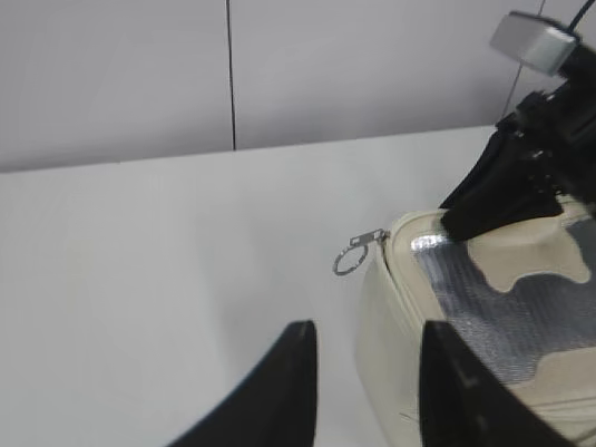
**Question:** is the bag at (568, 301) more right than the gripper fingers
Return a boolean.
**Answer:** True

**Question:** From the tips of the fingers, how far forward along the approach axis is the bag? [mm] A rough figure will do. Leave out the unit.
**Answer:** 184

